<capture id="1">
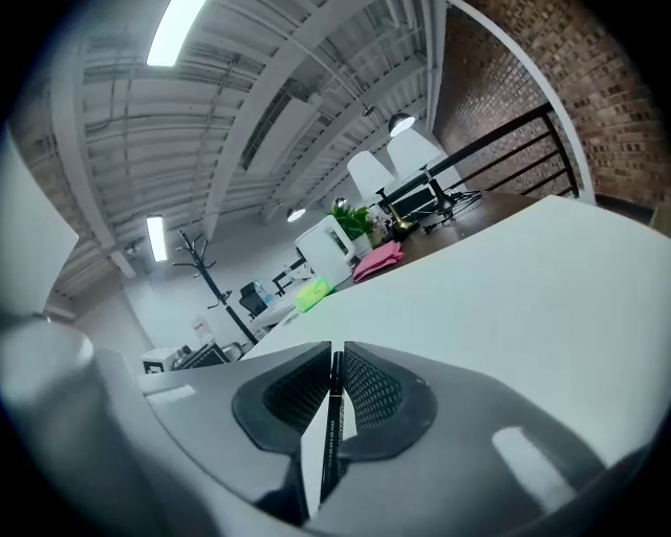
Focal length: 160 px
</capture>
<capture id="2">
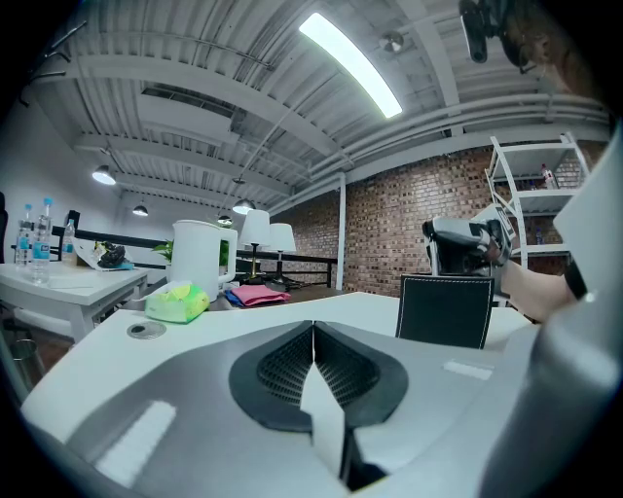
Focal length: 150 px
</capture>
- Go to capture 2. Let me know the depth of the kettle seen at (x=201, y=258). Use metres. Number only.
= 0.36
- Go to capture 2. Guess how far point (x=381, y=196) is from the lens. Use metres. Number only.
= 2.42
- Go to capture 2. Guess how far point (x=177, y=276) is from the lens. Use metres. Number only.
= 0.31
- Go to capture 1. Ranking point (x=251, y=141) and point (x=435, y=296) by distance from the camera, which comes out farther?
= point (x=251, y=141)
